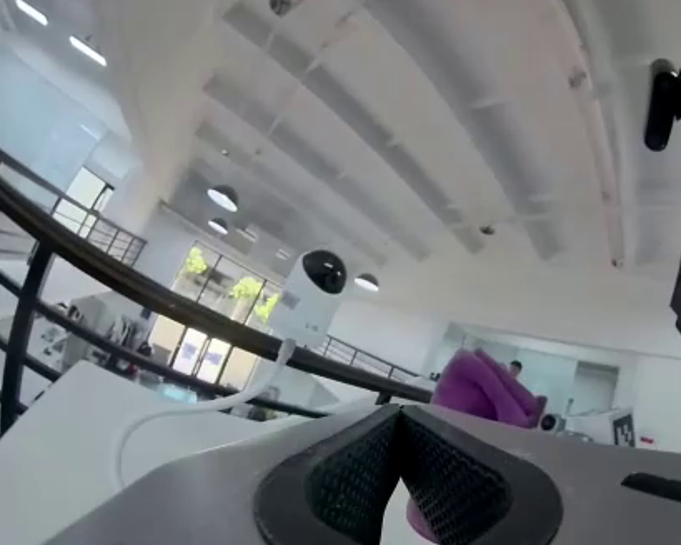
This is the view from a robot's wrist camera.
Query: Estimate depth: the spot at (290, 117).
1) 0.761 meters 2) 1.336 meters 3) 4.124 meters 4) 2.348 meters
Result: 3)
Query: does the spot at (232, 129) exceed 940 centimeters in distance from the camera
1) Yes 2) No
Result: 2)
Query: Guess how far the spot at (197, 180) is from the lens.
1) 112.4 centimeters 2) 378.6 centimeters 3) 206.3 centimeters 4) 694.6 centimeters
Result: 4)
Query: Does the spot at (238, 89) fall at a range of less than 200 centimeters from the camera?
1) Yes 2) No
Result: 2)
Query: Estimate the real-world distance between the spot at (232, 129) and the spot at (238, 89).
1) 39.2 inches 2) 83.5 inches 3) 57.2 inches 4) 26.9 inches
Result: 1)
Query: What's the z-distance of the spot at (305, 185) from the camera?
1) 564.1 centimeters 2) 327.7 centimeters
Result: 1)
